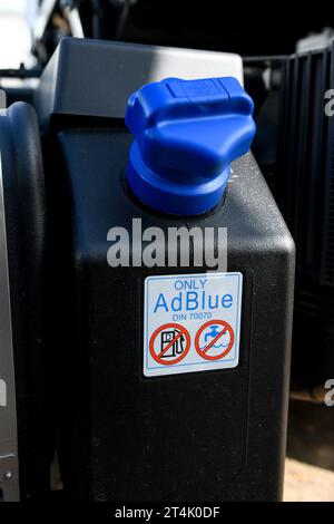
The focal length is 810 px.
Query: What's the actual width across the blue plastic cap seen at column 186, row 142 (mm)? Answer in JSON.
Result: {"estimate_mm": 103}
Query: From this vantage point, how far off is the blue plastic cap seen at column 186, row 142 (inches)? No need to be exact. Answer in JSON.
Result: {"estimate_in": 28}
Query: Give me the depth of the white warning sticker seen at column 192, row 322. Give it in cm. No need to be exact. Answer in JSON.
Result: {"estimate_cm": 79}
